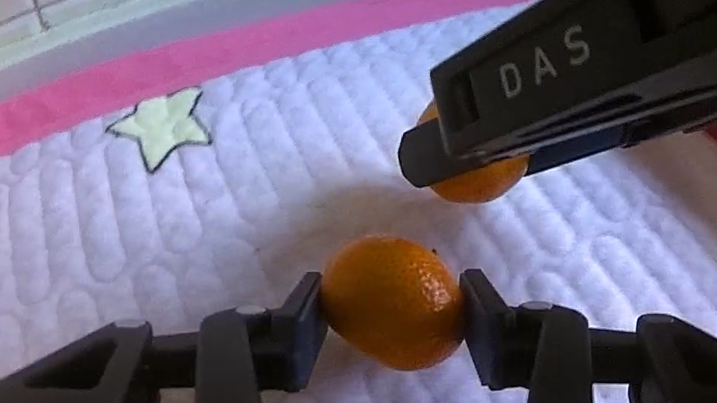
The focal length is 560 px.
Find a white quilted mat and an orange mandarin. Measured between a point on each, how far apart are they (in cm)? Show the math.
White quilted mat: at (19, 264), depth ~ 17.4 cm
Orange mandarin: at (392, 323), depth ~ 12.4 cm
Gap across the image ~ 14.1 cm
Depth gap = 17.4 - 12.4 = 5.0 cm
Straight-line distance = sqrt(gap across the image**2 + depth gap**2) = sqrt(14.1**2 + 5.0**2) = 15.0 cm
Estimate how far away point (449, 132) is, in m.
0.110
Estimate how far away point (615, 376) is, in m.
0.092
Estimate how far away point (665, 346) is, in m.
0.081
